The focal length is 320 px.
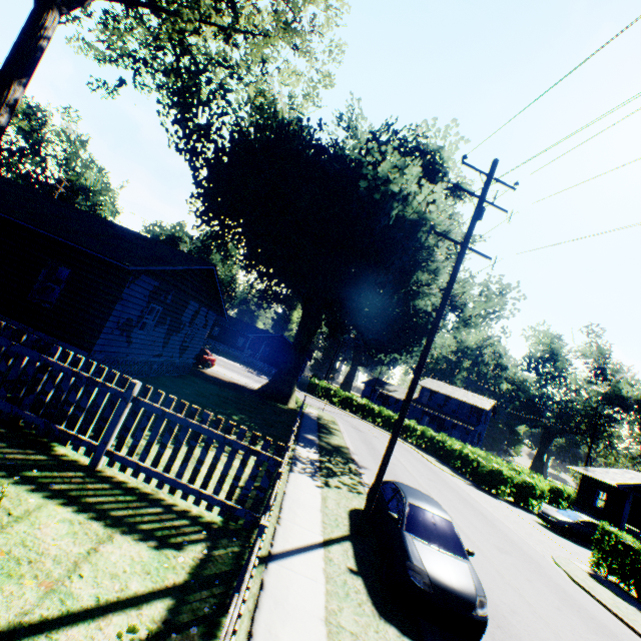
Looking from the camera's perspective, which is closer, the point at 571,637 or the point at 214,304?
the point at 571,637

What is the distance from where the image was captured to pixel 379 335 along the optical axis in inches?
1126

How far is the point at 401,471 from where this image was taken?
64.0 ft

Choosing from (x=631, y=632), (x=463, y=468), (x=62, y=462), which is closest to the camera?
(x=62, y=462)

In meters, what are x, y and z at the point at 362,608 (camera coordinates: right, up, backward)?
(0.75, -5.22, -5.80)

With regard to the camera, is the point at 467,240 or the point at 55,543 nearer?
the point at 55,543

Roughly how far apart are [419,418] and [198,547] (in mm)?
53031

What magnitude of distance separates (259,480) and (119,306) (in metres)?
8.17

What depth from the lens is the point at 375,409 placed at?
43.3 meters

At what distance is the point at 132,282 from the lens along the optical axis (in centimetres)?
1222

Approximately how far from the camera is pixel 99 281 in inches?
471

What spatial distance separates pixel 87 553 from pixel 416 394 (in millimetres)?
59751

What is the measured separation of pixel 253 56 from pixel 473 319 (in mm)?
23974

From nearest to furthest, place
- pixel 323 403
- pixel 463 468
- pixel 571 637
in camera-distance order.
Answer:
pixel 571 637
pixel 463 468
pixel 323 403

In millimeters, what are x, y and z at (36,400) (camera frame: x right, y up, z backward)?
(-7766, -2178, -8766)

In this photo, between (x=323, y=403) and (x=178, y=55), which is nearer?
(x=178, y=55)

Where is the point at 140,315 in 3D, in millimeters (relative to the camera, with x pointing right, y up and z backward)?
(-7616, 191, -13578)

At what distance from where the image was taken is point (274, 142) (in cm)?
1816

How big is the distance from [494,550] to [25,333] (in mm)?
16631

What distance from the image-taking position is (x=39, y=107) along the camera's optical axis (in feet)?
232

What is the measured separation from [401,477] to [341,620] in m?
13.8

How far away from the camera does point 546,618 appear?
8.60 meters

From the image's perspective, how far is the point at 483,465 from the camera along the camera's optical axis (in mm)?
26672
